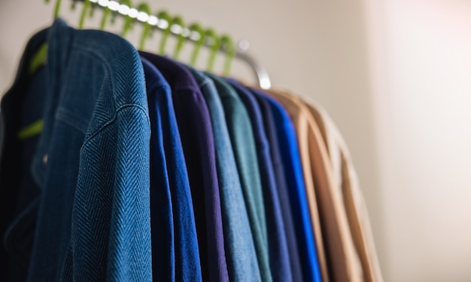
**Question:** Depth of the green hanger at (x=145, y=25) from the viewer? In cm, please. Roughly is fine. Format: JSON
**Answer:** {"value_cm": 84}

